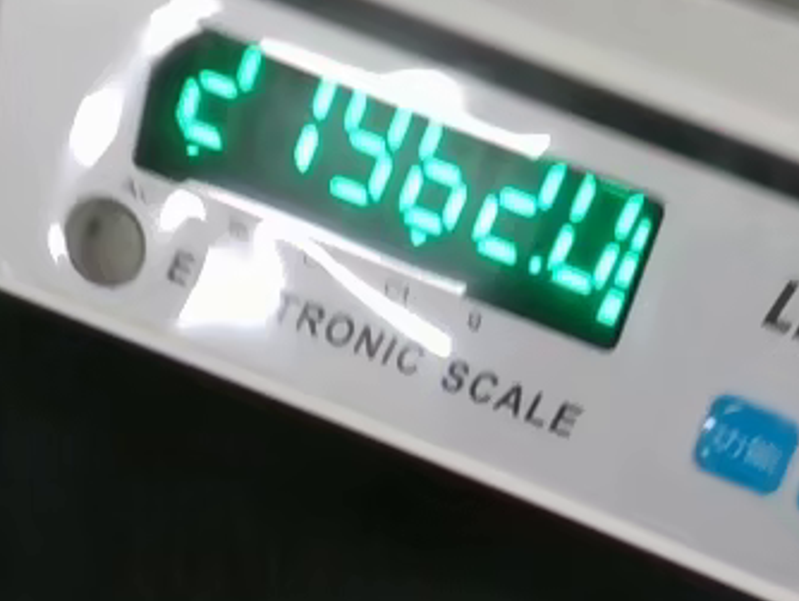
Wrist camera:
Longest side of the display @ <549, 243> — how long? Approx. 0.073 metres.
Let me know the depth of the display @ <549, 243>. Approx. 0.202 metres.
